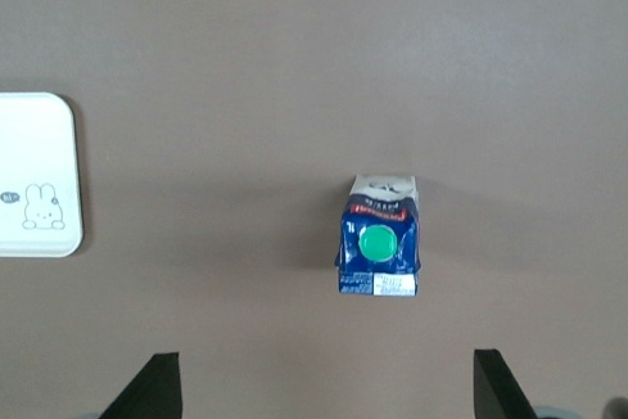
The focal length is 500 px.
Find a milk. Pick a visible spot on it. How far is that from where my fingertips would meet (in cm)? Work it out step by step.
Where the fingertips would meet: at (327, 359), depth ≈ 16.4 cm
Milk: at (382, 234), depth ≈ 44.6 cm
Ahead = object depth − fingertip depth = 44.6 − 16.4 = 28.2 cm
Right of the fingertips ≈ 3.1 cm
Down from the fingertips ≈ -0.9 cm
Distance = √(ahead² + right² + down²) = √(28.2² + 3.1² + (-0.9)²) = 28.4 cm
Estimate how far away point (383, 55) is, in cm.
62.4
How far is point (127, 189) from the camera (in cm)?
66.9
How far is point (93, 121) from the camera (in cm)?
65.7
